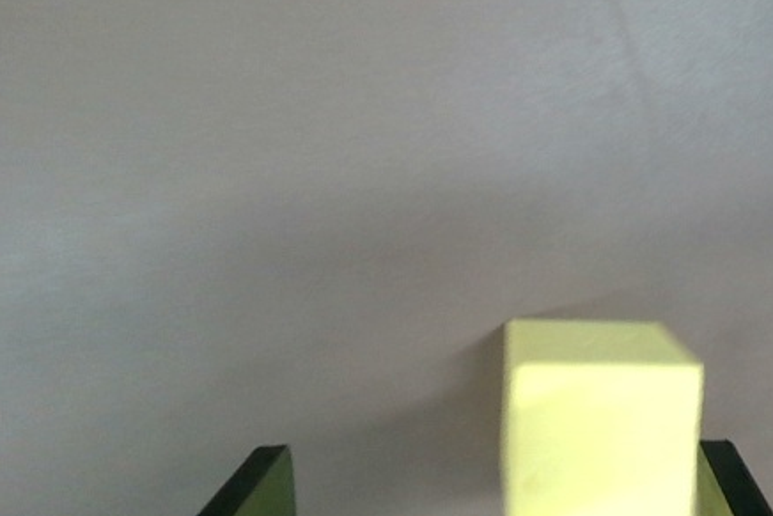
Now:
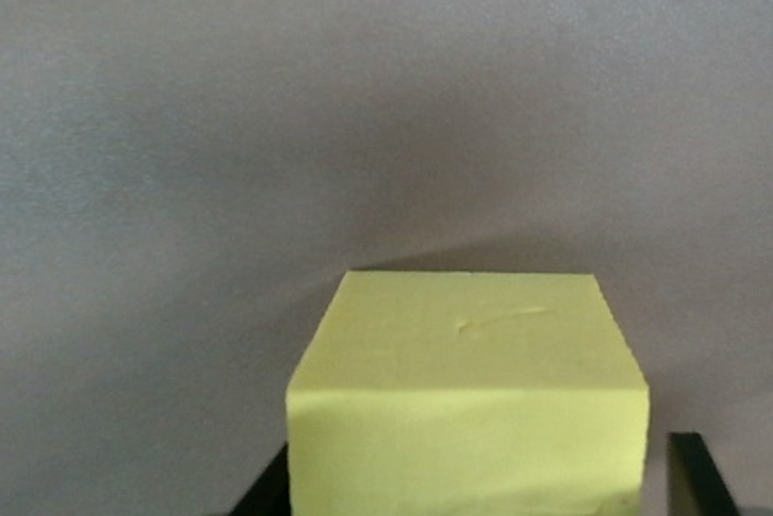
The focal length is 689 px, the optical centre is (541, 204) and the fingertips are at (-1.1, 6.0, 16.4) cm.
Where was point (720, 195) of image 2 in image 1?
[730, 274]
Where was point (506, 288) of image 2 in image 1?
[606, 328]
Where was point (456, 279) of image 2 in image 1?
[578, 323]
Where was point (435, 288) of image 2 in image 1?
[568, 327]
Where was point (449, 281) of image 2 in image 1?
[574, 324]
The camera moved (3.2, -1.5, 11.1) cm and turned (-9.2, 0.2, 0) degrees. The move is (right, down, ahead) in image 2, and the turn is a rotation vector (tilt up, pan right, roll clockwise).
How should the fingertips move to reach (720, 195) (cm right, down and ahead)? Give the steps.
Match in image 1: (730, 274)
Lens distortion: small
Corrected for the turn = (730, 274) rotated by (9.2, -0.2, 0) degrees = (727, 163)
Disparity in y = 163 - 195 = -32 px
Pixels from centre = 163 - 204 = -41 px
Depth = (focal length · move down - pixels from centre · move ahead) / disparity = (689 · (-1.5) - (-41) · 11.1) / (-32) = (-1033.5 - (-455.1)) / (-32) = -578.4 / (-32) = 18.1 cm
Right of the camera = (x - centre x) · depth / focal length = (720 - 541) · 18.1 / 689 = 4.7 cm
Down from the camera = (y - centre y) · depth / focal length = (195 - 204) · 18.1 / 689 = -0.2 cm
From the fingertips = (right, down, depth) - fingertips = (4.7, -0.2, 18.1) - (-1.1, 6.0, 16.4) = (5.8, -6.2, 1.7) cm
Between the fingers? no
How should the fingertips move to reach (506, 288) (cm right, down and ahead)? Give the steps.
Match in image 1: (606, 328)
Lens distortion: small
Corrected for the turn = (606, 328) rotated by (9.2, -0.2, 0) degrees = (603, 216)
Disparity in x = 603 - 506 = 97 px
Pixels from centre = 603 - 541 = 62 px
Depth = (focal length · move right - pixels from centre · move ahead) / disparity = (689 · 3.2 - 62 · 11.1) / 97 = (2204.8 - 688.2) / 97 = 1516.6 / 97 = 15.6 cm
Right of the camera = (x - centre x) · depth / focal length = (506 - 541) · 15.6 / 689 = -0.8 cm
Down from the camera = (y - centre y) · depth / focal length = (288 - 204) · 15.6 / 689 = 1.9 cm
From the fingertips = (right, down, depth) - fingertips = (-0.8, 1.9, 15.6) - (-1.1, 6.0, 16.4) = (0.3, -4.1, -0.8) cm
Between the fingers? no
